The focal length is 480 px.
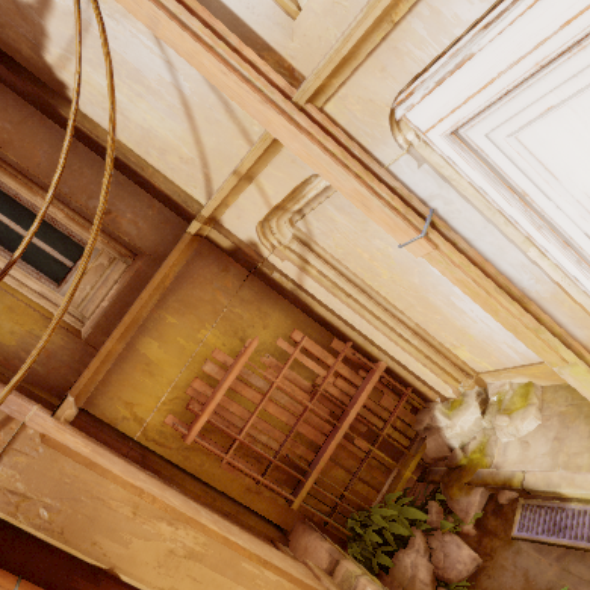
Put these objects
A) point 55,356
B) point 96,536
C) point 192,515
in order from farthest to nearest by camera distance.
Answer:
1. point 55,356
2. point 192,515
3. point 96,536

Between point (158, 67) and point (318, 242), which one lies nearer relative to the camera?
point (158, 67)

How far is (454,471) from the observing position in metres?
6.36

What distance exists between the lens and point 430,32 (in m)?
3.14

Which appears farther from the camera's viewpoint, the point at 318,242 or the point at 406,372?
the point at 406,372

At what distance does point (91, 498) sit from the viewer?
3697 mm

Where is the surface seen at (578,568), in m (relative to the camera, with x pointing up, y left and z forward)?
(-2.59, -2.67, 4.66)

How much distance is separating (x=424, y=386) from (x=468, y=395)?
56 centimetres

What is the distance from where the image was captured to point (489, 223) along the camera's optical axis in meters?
4.20

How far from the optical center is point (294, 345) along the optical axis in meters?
6.25

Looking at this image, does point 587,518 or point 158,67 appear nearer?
point 158,67

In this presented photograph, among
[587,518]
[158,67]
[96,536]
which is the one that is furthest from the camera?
[587,518]

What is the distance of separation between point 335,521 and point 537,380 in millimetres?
3154

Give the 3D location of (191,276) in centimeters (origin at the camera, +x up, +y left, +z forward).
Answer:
(22, 127, 579)

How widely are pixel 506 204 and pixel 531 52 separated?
1.24 meters

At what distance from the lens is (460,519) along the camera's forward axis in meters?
5.97

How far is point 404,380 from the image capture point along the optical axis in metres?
6.61

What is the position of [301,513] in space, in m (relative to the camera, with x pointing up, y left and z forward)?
(-2.88, -0.07, 6.27)

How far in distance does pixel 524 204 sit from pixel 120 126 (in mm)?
4175

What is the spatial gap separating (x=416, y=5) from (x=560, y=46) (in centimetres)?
88

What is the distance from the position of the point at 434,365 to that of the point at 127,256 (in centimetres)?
420

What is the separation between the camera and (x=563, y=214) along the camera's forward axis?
13.1ft

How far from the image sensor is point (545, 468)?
543cm
